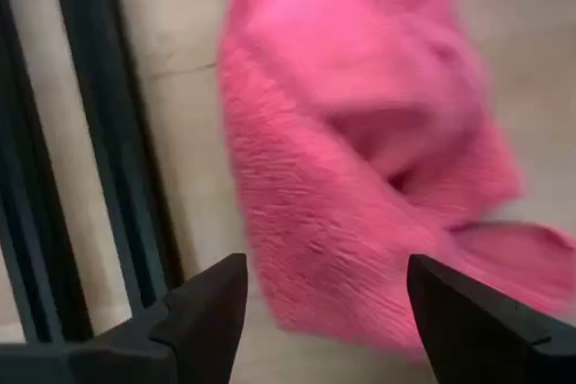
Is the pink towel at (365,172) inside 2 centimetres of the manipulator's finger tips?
nope

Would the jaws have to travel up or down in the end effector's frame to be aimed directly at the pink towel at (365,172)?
up

